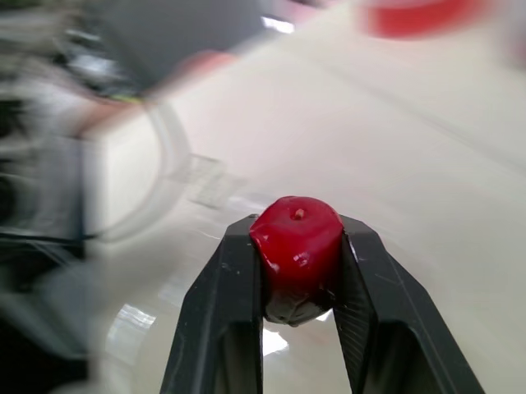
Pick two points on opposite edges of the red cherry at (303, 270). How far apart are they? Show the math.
True size ≈ 3.1 cm
Edges: (290, 196), (312, 318)
Size in pixels = √((312 − 290)² + (318 − 196)²) = 124 px
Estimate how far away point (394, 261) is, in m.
0.067
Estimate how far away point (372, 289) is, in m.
0.060
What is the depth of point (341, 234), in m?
0.076
